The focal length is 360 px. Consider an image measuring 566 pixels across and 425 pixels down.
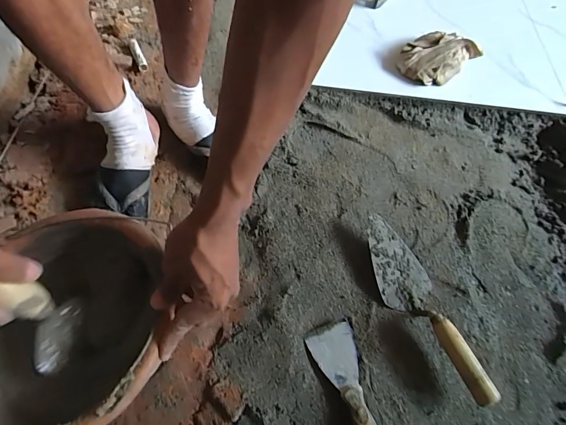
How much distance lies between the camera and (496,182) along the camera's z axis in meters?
0.721

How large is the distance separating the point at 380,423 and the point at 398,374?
7.2 centimetres

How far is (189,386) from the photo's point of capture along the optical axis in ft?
1.705

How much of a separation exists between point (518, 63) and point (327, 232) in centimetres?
64.4

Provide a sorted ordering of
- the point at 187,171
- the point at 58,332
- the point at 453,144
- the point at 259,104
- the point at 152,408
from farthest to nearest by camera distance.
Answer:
the point at 453,144 → the point at 187,171 → the point at 152,408 → the point at 58,332 → the point at 259,104

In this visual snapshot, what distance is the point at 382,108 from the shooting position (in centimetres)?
79.1

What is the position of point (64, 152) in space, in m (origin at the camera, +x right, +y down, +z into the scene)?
(-0.416, -0.114, 0.688)

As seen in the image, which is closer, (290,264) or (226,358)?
(226,358)

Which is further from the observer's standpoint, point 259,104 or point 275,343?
point 275,343

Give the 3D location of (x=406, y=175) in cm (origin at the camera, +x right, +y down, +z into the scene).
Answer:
(24.6, -7.3, 72.2)

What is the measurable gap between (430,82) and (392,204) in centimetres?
30.0

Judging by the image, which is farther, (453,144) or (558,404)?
(453,144)

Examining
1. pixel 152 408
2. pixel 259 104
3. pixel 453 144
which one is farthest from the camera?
pixel 453 144

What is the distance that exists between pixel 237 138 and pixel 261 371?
37.9 cm

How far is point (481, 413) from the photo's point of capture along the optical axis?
516 mm

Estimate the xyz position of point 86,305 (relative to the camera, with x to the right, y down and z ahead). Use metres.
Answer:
(-0.240, 0.114, 0.440)

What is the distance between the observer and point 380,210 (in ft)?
2.219

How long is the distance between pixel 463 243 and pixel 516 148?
0.287 m

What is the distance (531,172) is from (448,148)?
0.551 feet

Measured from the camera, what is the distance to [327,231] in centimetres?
64.8

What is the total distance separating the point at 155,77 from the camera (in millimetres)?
813

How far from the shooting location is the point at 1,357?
0.410m

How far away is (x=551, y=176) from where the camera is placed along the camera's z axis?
2.377 feet
